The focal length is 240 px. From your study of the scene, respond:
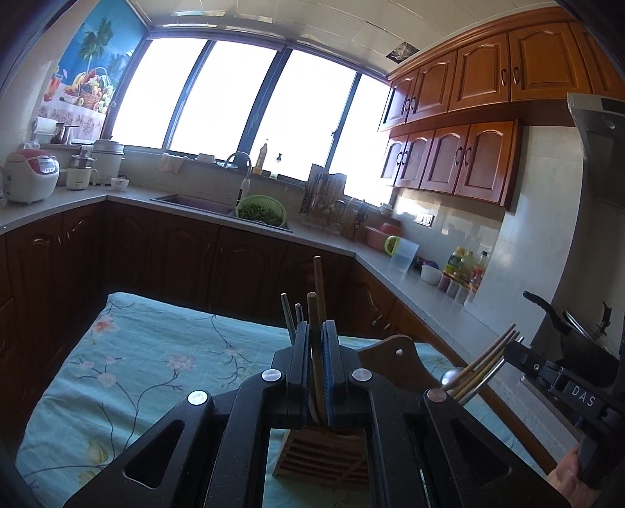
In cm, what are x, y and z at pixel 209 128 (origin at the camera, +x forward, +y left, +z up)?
(158.8, 85.2, 112.0)

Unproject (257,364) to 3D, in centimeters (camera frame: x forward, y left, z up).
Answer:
(36.2, 9.3, -15.5)

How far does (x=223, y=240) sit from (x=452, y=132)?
54.17 inches

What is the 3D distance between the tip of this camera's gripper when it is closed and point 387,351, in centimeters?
10.0

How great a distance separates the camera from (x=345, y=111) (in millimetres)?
1740

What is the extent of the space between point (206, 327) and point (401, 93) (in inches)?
76.57

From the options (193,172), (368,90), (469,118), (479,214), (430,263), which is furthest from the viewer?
(368,90)

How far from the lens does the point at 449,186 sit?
1.08 meters

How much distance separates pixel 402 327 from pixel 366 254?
2.099 feet

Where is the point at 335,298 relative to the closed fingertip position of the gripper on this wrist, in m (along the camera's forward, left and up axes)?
(1.252, -0.117, -0.142)

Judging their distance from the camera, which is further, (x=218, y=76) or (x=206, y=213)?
(x=218, y=76)

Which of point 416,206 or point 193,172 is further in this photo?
point 416,206

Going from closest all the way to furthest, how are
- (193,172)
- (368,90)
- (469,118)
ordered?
(469,118) < (193,172) < (368,90)

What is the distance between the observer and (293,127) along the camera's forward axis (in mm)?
1728

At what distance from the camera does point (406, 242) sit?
1.28 m

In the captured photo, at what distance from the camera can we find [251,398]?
65 millimetres

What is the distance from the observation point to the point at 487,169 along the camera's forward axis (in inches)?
32.35

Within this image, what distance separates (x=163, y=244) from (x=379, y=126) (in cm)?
185.0

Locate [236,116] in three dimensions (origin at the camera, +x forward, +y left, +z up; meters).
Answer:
(1.603, 0.630, 1.210)

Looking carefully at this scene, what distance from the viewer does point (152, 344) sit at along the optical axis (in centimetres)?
30.3

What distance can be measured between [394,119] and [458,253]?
1.09 m

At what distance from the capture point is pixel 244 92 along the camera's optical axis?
153.2 cm

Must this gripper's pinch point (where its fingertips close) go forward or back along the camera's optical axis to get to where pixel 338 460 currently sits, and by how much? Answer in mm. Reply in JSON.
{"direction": "forward", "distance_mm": 31}

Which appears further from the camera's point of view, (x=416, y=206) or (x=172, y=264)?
(x=416, y=206)

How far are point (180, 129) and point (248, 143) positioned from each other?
61.6cm

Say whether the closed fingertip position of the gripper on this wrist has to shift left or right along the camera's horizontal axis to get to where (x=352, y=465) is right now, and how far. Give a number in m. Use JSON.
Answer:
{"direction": "right", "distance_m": 0.034}

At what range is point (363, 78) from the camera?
1.64m
